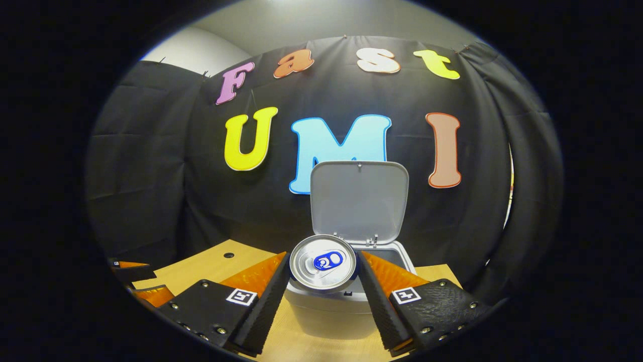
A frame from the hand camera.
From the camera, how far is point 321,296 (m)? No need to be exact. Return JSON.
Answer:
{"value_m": 0.17}
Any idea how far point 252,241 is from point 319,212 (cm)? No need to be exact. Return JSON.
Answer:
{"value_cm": 57}
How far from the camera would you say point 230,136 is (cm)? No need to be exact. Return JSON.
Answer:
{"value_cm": 63}
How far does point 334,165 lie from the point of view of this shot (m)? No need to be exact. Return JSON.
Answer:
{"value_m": 0.29}
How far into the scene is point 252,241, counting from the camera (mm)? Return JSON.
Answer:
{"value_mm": 706}
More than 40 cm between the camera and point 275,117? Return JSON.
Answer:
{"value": true}
